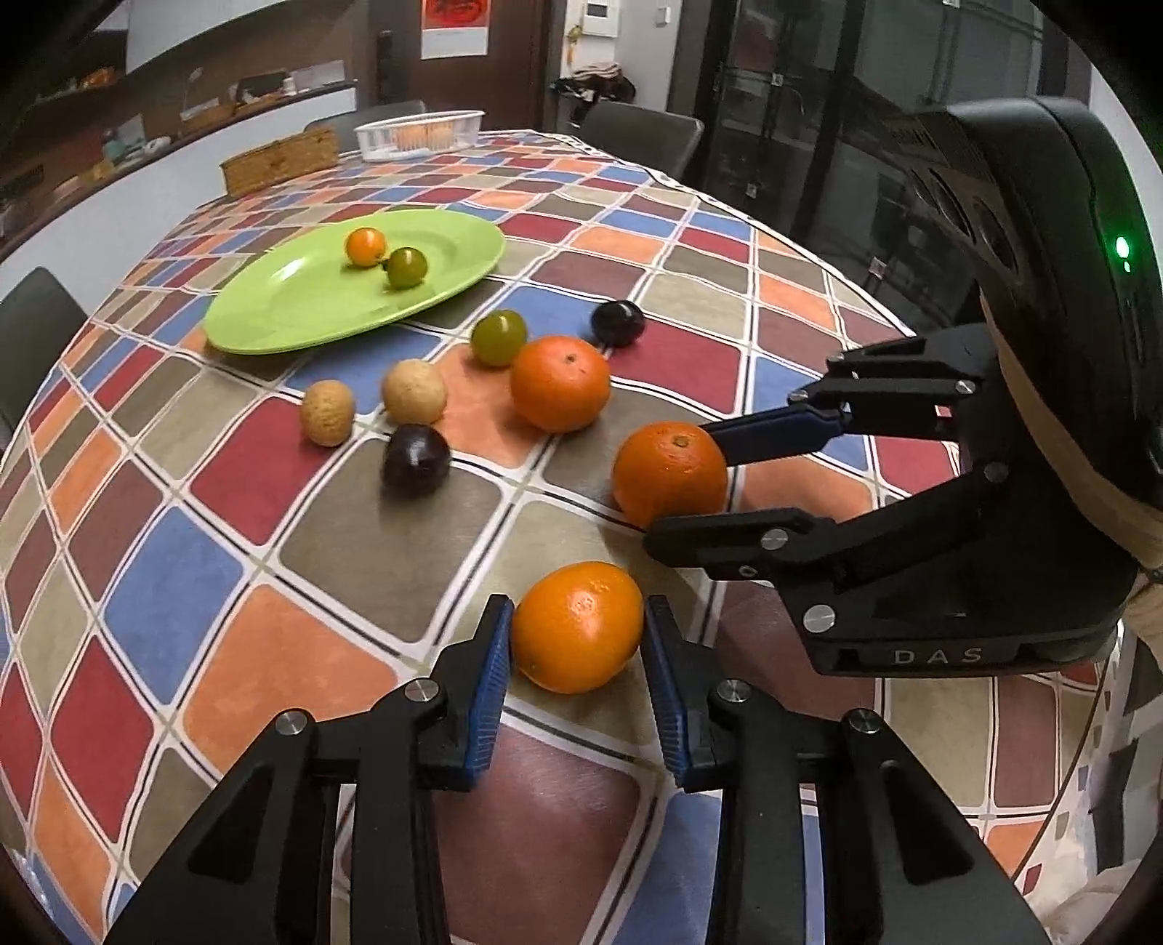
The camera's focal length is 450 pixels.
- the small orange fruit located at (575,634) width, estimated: 3.3 centimetres
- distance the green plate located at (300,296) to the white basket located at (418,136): 60.0 centimetres
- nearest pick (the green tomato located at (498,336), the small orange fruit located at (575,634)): The small orange fruit
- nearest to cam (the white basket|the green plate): The green plate
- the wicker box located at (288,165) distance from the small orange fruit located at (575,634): 101.4 centimetres
